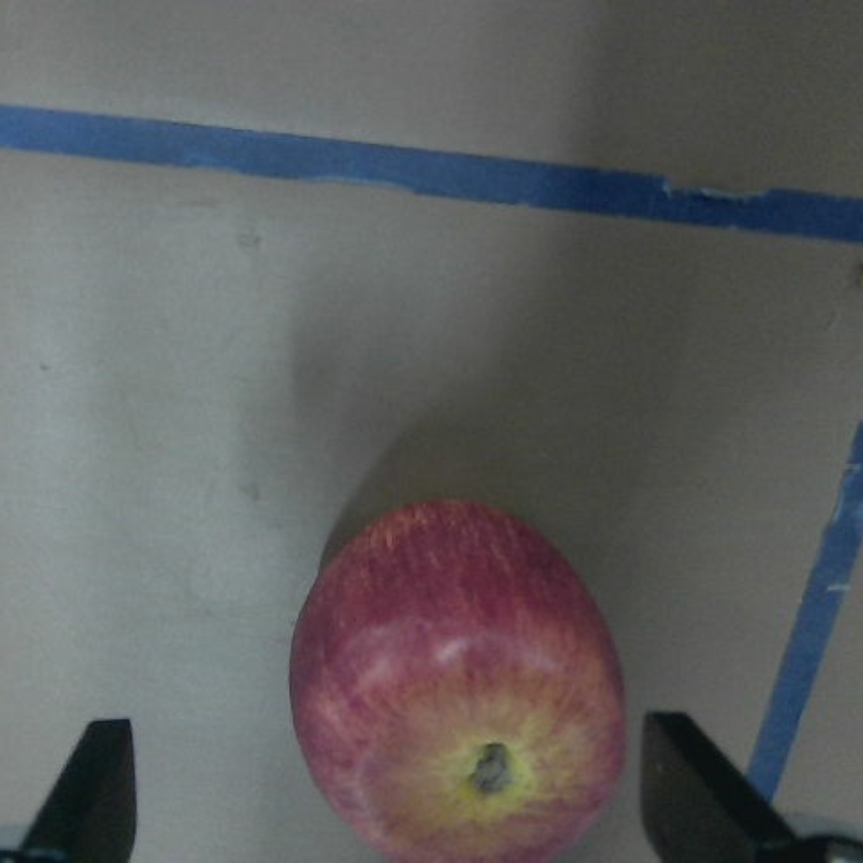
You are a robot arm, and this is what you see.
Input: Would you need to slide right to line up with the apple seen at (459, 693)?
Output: yep
